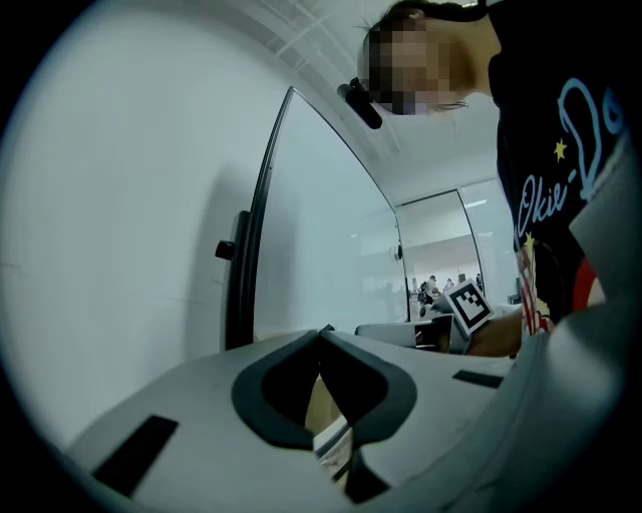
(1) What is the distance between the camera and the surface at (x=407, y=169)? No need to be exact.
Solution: approximately 219 cm
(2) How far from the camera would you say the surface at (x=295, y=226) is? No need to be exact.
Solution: approximately 29 cm
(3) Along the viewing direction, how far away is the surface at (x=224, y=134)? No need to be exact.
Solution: approximately 49 cm
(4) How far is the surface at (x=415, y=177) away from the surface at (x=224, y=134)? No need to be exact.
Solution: approximately 268 cm
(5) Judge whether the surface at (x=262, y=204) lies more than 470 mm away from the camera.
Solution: nope
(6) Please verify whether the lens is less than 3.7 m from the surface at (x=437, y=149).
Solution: yep
